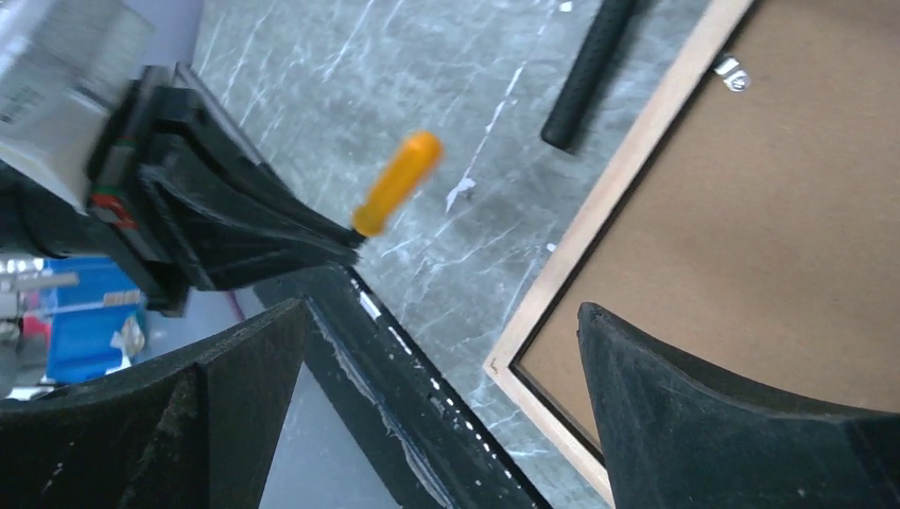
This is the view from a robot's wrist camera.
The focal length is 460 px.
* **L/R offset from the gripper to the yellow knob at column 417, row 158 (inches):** left by 0.5
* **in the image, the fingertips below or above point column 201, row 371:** above
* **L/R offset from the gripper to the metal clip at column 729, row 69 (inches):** right by 5.1
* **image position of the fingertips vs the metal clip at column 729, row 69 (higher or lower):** lower
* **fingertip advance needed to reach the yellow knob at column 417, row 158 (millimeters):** 72
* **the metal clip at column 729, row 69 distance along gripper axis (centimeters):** 11.6
